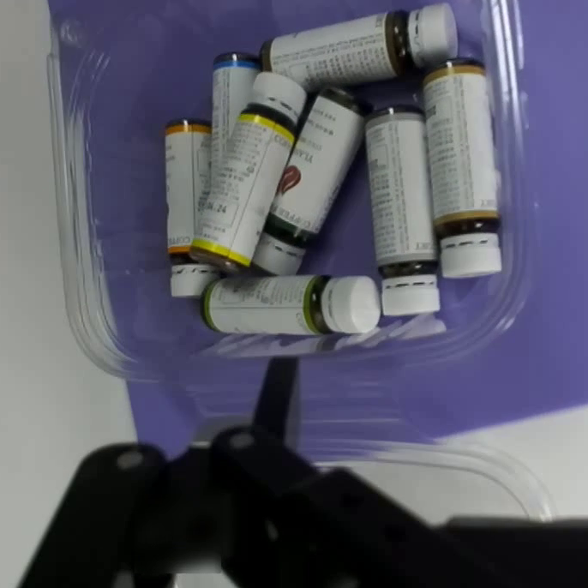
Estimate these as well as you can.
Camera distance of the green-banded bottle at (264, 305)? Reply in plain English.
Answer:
Looking through the camera, the green-banded bottle at (264, 305) is about 25.2 centimeters away.
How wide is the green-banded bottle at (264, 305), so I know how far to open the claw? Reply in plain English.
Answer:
The green-banded bottle at (264, 305) has a width of 2.4 centimeters.
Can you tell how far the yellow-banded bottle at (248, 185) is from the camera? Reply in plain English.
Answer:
Along the camera's viewing axis, the yellow-banded bottle at (248, 185) is 24.3 centimeters out.
